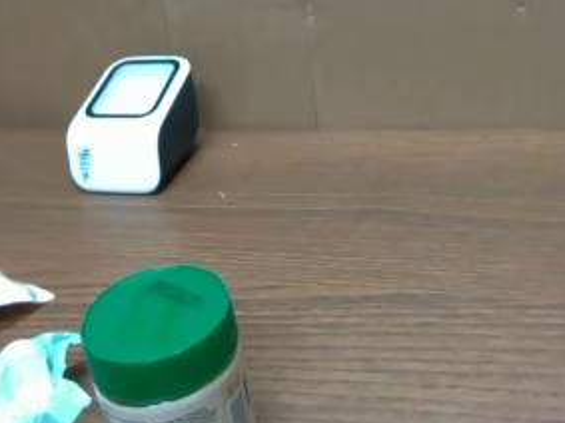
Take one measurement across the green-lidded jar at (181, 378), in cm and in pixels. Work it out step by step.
Actual span ≈ 6.1 cm
Edges: (99, 399), (242, 363)
Span in the image = sqrt((242 - 99)^2 + (399 - 363)^2) = 147 px
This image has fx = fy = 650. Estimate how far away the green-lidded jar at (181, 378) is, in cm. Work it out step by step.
Depth = focal length * actual span / span in the image = 650 * 6.1 / 147 = 27.0 cm
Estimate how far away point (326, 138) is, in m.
0.637
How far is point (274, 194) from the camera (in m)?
0.544
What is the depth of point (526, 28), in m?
0.572
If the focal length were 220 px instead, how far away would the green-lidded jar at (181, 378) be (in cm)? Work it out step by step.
Depth = focal length * actual span / span in the image = 220 * 6.1 / 147 = 9.1 cm
